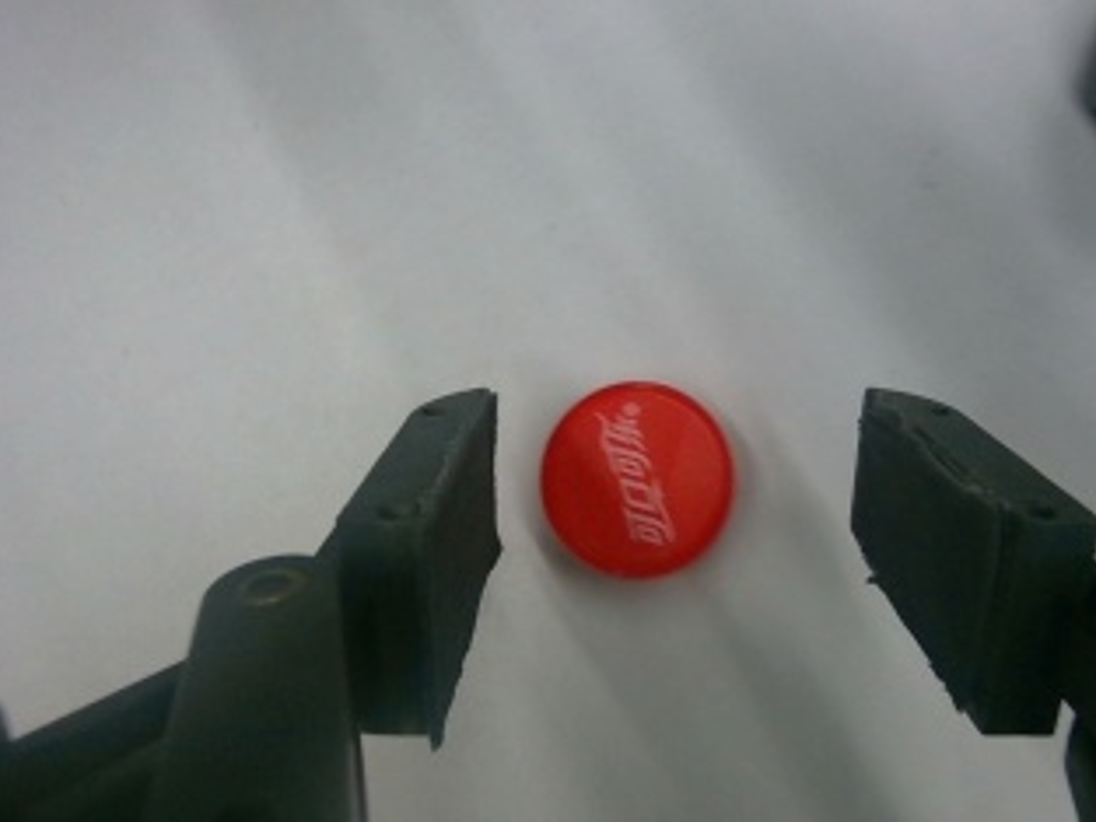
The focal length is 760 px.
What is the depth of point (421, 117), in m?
0.141
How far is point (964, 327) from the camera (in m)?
0.127
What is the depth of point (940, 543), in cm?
8.0
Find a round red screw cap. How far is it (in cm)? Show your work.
Pixel: (639, 459)
Endpoints: (540, 479), (733, 479)
Size in pixels = 733 - 540 = 193 px
Real size ≈ 3.1 cm
Depth = focal length * real size / size in pixels = 760 * 3.1 / 193 = 12.2 cm
